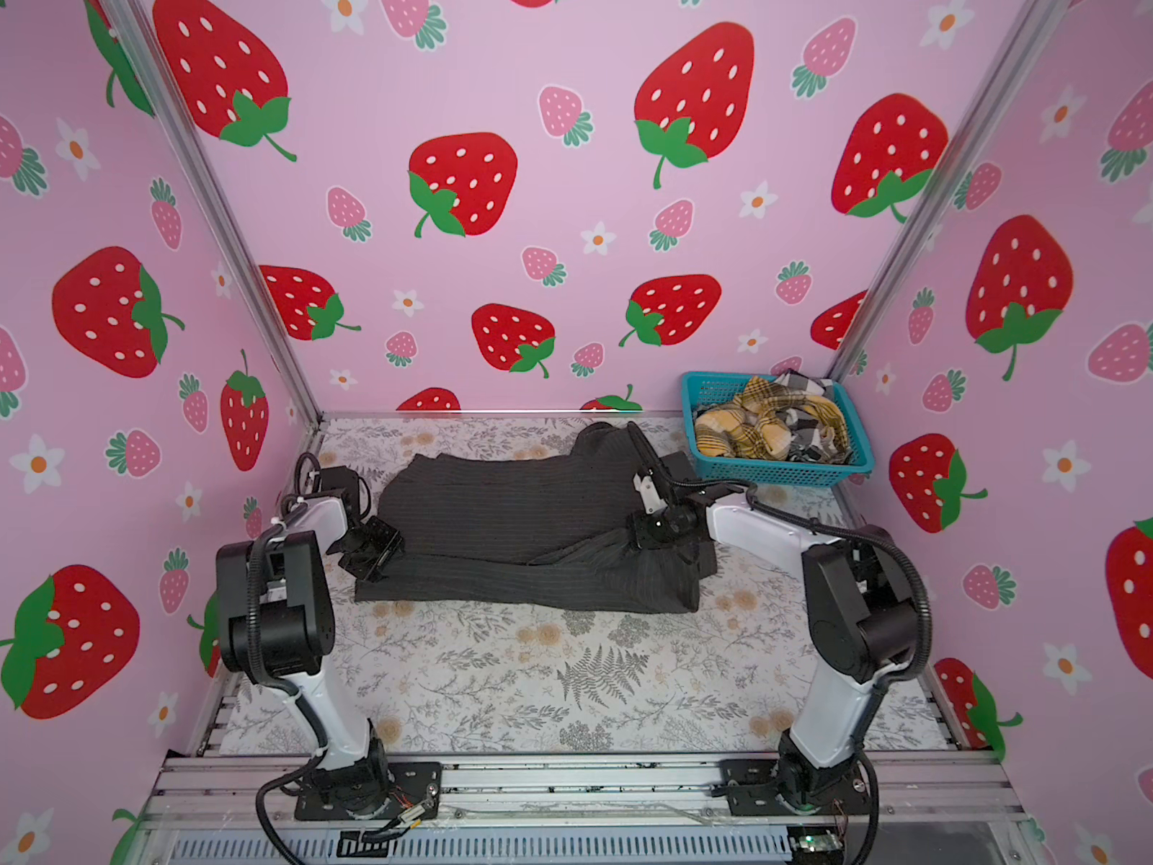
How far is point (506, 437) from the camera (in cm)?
119.3
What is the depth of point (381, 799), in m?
0.71
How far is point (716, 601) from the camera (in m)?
0.95
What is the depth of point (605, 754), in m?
0.79
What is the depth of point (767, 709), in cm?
82.8
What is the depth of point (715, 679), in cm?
85.7
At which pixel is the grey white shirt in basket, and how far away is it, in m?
(808, 441), 1.007 m
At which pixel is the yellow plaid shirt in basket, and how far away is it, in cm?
(747, 427), 107.3 cm
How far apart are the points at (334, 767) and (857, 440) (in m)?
1.07
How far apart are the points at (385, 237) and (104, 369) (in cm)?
48.8
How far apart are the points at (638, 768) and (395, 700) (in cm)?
39.0
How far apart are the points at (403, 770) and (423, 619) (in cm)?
23.5
